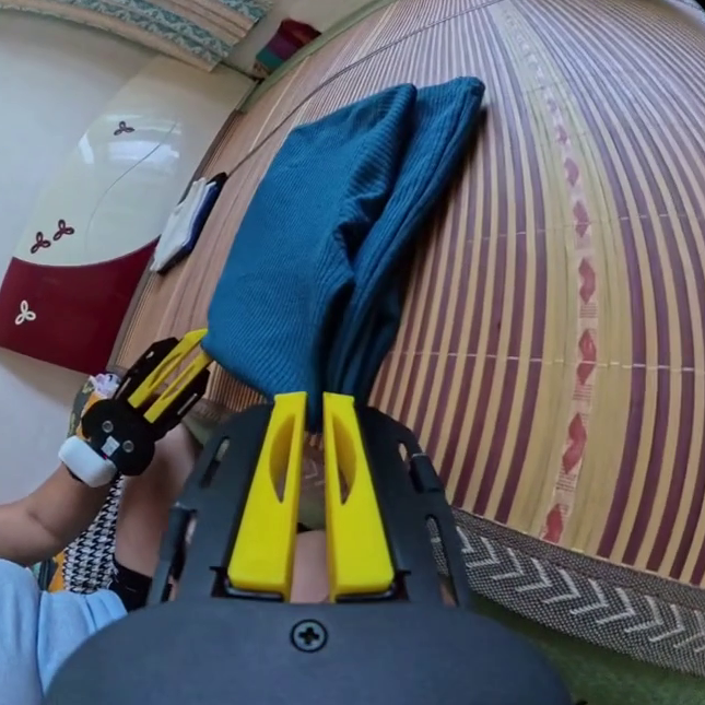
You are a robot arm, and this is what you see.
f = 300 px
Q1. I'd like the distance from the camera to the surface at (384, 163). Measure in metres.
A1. 0.247 metres

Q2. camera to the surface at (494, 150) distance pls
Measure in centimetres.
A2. 20.4 centimetres

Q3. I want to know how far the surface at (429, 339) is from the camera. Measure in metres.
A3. 0.195 metres

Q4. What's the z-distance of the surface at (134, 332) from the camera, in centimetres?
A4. 105.4 centimetres

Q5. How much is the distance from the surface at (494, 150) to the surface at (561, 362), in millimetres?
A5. 177 millimetres

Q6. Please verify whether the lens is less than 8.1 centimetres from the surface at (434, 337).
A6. no

